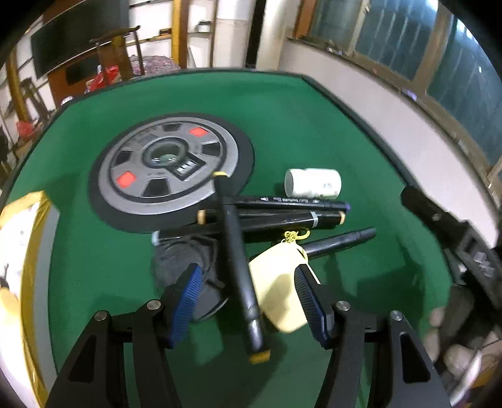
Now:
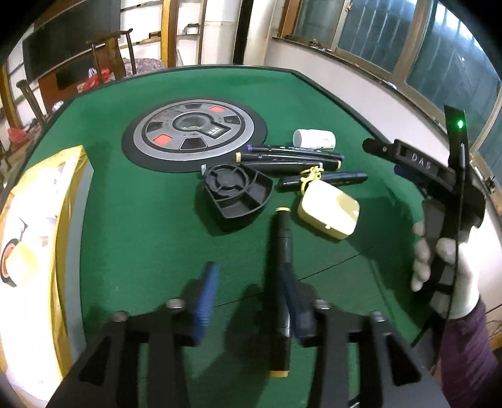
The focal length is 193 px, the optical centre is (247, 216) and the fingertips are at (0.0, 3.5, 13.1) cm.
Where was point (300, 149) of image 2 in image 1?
[289, 200]
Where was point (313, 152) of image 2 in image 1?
[307, 203]
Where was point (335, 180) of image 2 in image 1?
[332, 247]
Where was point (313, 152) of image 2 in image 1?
[308, 203]
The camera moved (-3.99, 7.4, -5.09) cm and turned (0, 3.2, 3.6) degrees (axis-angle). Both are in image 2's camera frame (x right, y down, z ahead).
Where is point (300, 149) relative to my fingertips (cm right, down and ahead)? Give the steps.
Match in image 1: (289, 200)
Lens distortion: too large to triangulate
Depth by eye ~ 23.8 cm
Right of the camera ~ 6.9 cm
Down from the camera ~ -8.9 cm
From the fingertips = (right, down, depth) - fingertips = (6.9, -8.9, 23.8) - (0.0, 3.5, 13.1) = (6.9, -12.4, 10.7) cm
If I closed now, would that point be between the fingertips? no
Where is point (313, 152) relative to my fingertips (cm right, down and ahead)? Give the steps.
Match in image 1: (307, 203)
Lens distortion: too large to triangulate
Depth by eye ~ 23.9 cm
Right of the camera ~ 8.8 cm
Down from the camera ~ -8.6 cm
From the fingertips = (right, down, depth) - fingertips = (8.8, -8.6, 23.9) - (0.0, 3.5, 13.1) = (8.8, -12.1, 10.8) cm
If I closed now, would that point be between the fingertips? no
